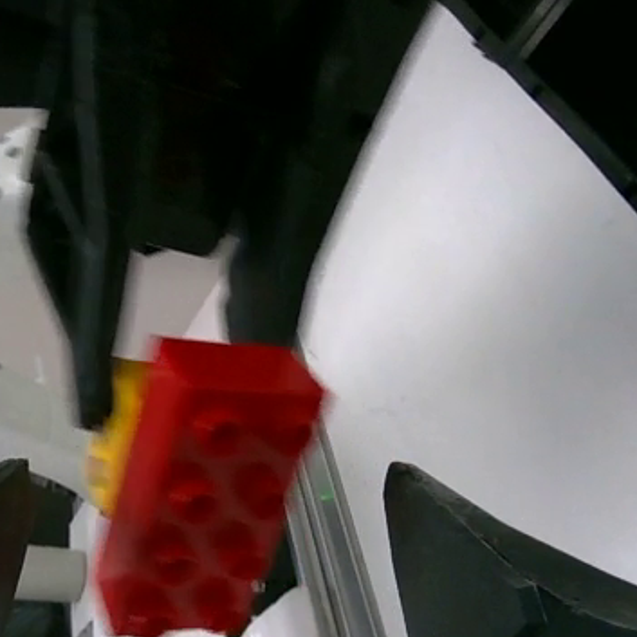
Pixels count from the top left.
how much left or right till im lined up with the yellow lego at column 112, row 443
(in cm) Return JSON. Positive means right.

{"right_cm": -2.1}

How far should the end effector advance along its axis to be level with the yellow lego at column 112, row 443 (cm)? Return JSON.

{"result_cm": 0.9}

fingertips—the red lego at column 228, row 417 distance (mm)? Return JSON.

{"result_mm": 28}

